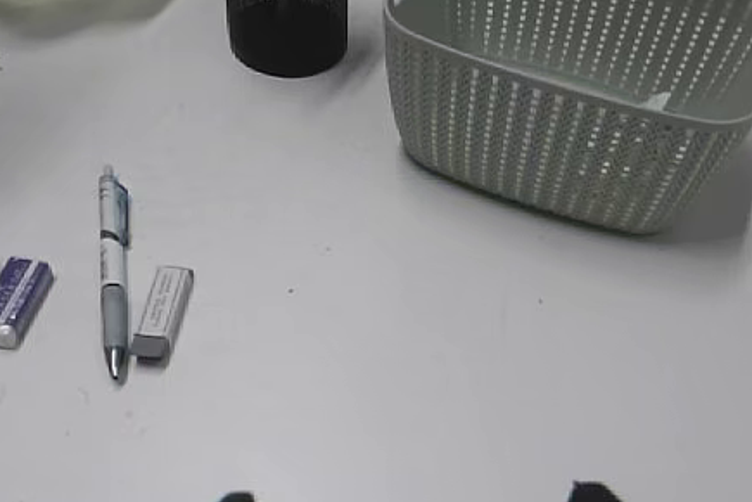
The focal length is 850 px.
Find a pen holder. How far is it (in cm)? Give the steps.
Position in the image: (287, 35)
Endpoints: (230, 35), (346, 35)
Size in the image = 346 - 230 = 116 px
Real size ≈ 7.2 cm
Depth = focal length · real size / size in the image = 850 · 7.2 / 116 = 52.8 cm
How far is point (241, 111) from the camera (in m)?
0.513
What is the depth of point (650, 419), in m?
0.404
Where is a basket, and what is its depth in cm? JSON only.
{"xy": [586, 106], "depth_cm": 40.9}
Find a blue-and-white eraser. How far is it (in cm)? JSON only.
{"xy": [14, 300], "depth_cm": 40.0}
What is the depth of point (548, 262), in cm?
46.0
